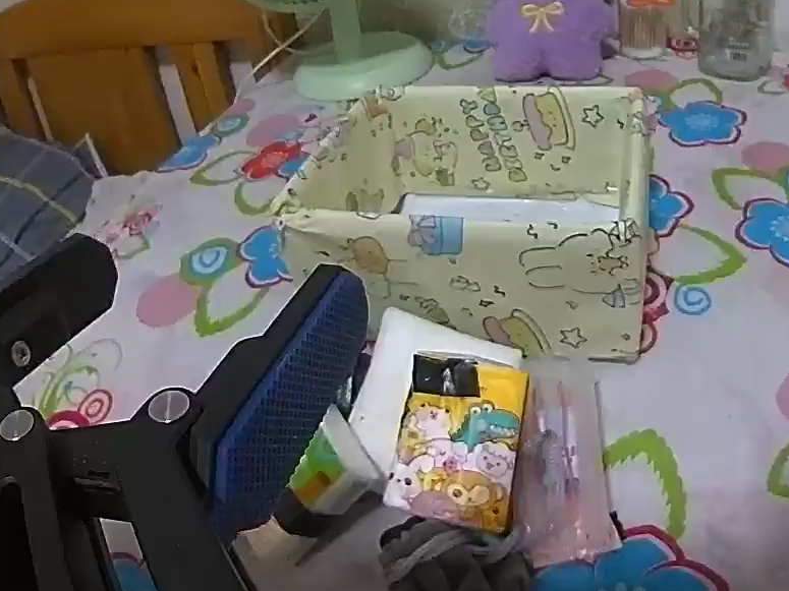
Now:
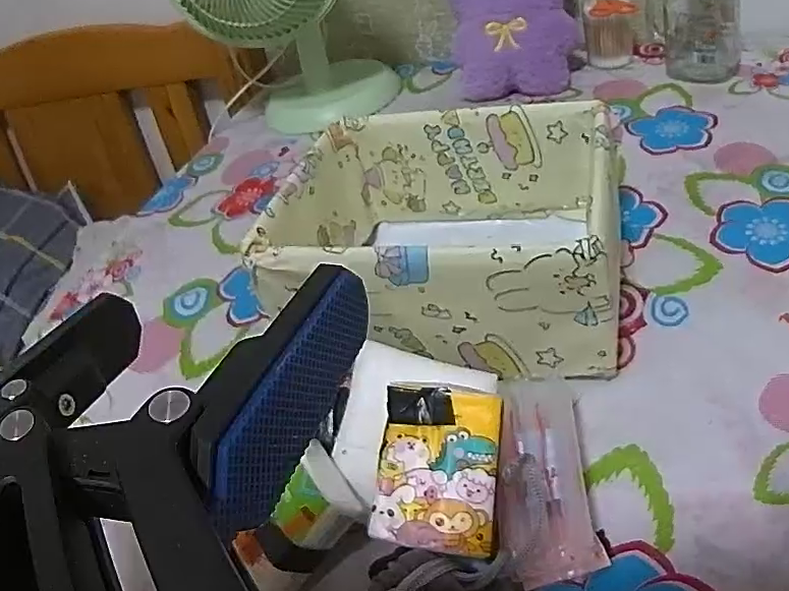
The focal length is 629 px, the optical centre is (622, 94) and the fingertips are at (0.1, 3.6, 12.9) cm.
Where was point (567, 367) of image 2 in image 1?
[591, 348]
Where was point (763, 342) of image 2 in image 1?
[782, 337]
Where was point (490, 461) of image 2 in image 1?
[512, 435]
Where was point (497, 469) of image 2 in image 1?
[518, 443]
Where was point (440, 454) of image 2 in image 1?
[463, 425]
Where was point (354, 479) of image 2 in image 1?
[372, 447]
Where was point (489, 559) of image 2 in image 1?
[503, 534]
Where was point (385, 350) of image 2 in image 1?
[411, 319]
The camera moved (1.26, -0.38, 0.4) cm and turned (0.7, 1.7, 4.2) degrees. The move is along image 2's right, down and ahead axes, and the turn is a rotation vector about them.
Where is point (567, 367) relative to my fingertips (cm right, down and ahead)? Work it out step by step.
Same point in image 1: (591, 348)
Lens distortion: too large to triangulate
Depth by eye ≈ 31.0 cm
Right of the camera ≈ -2.9 cm
Down from the camera ≈ 14.5 cm
From the fingertips = (right, down, depth) - fingertips = (-2.9, 14.5, 31.0) - (0.1, 3.6, 12.9) = (-3.0, 10.9, 18.1) cm
Between the fingers? no
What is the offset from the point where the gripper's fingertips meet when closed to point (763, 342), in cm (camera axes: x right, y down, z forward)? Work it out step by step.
Same point in image 1: (782, 337)
Lens distortion: too large to triangulate
Depth by eye ≈ 33.4 cm
Right of the camera ≈ 8.1 cm
Down from the camera ≈ 14.2 cm
From the fingertips = (right, down, depth) - fingertips = (8.1, 14.2, 33.4) - (0.1, 3.6, 12.9) = (8.0, 10.6, 20.5) cm
Between the fingers? no
